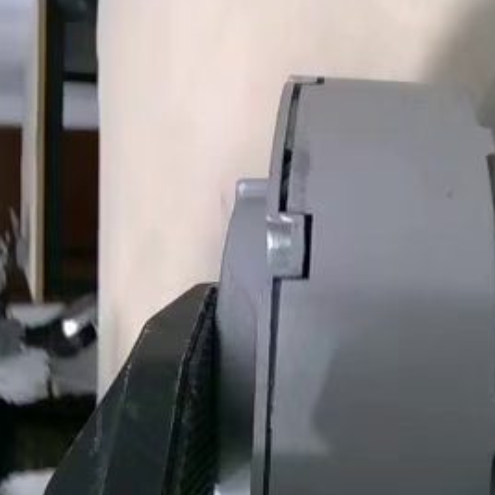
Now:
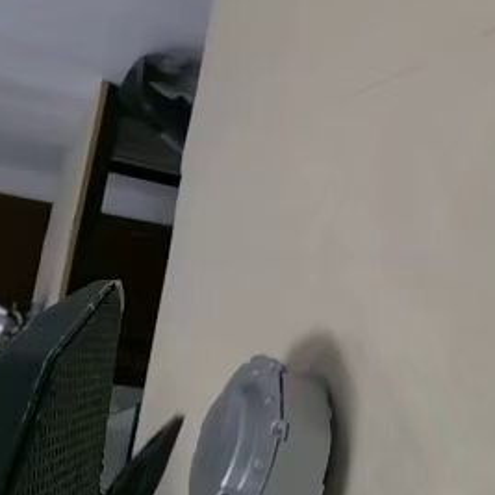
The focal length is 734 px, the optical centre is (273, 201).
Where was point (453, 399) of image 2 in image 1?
hidden
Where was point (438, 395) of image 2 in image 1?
hidden
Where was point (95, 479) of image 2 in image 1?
on the gripper
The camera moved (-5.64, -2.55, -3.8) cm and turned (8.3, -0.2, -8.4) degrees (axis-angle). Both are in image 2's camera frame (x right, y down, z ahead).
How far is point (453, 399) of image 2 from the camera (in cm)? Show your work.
In image 1: hidden, so can't triangulate
Depth ~ 23.5 cm
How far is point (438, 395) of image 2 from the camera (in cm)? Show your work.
In image 1: hidden, so can't triangulate
Depth ~ 24.3 cm
